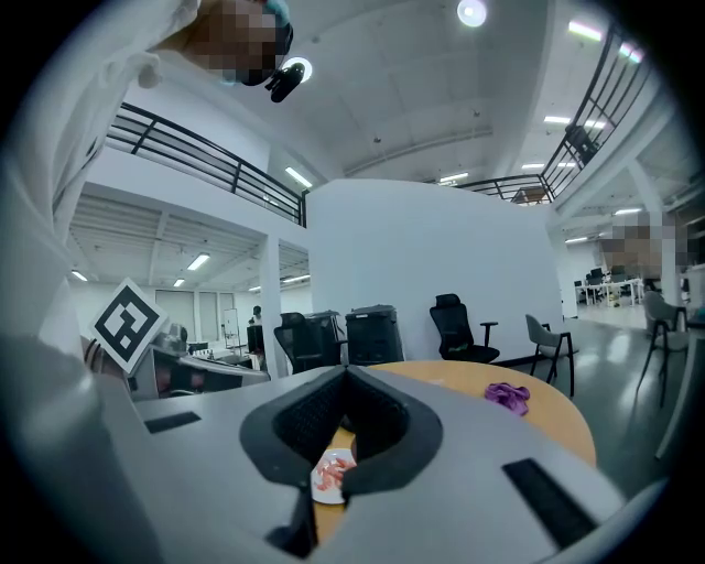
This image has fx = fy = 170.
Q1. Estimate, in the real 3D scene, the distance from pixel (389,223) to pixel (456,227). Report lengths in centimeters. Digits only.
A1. 97.8

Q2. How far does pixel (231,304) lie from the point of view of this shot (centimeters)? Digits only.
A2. 496.7

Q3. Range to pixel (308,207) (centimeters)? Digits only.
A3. 313.9

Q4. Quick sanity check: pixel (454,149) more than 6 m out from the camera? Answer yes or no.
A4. No.

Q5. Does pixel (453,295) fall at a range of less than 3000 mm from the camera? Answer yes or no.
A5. Yes.

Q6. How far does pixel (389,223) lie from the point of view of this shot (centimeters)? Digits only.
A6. 240.2

